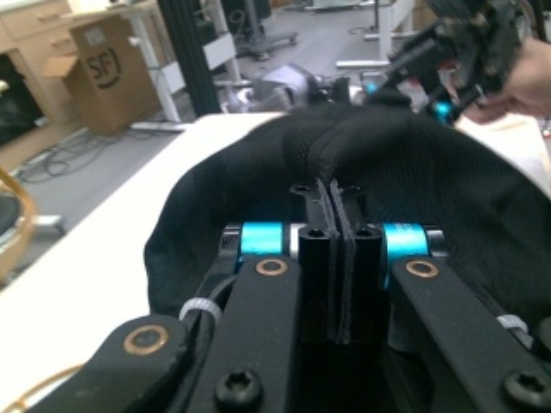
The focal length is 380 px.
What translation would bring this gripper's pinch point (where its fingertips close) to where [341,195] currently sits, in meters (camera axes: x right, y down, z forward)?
(0.004, -0.011, -0.012)

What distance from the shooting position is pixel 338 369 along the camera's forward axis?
0.301 ft

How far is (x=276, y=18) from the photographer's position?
489.1cm

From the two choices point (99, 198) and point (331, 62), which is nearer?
point (99, 198)

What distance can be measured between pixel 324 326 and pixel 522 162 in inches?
18.00

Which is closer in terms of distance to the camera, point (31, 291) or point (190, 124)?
point (31, 291)

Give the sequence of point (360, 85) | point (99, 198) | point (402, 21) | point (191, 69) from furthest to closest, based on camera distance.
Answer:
point (402, 21)
point (360, 85)
point (99, 198)
point (191, 69)

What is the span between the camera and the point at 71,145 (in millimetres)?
2603

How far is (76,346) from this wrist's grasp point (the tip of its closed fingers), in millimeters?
322

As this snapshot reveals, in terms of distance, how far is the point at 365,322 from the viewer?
0.088 meters

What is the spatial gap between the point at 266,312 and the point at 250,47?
3820mm

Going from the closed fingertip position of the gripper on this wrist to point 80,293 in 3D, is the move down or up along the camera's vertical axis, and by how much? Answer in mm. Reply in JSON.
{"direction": "down", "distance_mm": 84}

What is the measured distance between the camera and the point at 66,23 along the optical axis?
2178mm

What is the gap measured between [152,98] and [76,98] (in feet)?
1.588

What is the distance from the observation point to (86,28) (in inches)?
88.85

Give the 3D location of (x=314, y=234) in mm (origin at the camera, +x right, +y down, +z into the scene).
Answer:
(9, 7, 85)

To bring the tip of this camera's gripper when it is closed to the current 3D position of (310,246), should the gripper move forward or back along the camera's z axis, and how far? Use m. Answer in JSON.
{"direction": "back", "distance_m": 0.030}

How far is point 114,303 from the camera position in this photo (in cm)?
37.6

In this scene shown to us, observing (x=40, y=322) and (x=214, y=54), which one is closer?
(x=40, y=322)

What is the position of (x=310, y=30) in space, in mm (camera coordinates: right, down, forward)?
(392, -1941, 4085)

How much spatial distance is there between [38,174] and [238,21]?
2288 millimetres

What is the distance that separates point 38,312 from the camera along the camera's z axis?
0.387 meters

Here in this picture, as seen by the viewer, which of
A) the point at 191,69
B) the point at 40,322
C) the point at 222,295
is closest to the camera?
the point at 222,295

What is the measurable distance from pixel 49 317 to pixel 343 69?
278.1cm

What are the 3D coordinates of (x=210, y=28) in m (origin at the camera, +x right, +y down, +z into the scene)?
(-0.475, -1.322, 2.786)

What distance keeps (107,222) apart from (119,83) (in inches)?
91.46

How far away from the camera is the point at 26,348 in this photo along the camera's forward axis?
35.1cm
